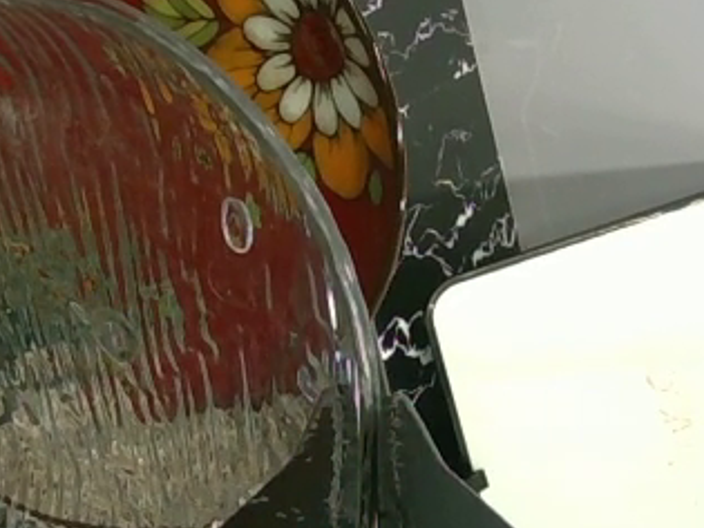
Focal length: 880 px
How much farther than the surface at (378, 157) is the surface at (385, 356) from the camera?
29.7 centimeters.
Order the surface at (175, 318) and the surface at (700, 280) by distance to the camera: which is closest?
The surface at (175, 318).
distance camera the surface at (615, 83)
63.1 centimeters.
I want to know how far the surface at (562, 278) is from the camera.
55.0 centimeters.
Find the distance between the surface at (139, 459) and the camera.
19.1 centimeters.
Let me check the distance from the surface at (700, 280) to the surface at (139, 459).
46.7 centimeters.
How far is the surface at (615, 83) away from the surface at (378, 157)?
44.6 centimeters.
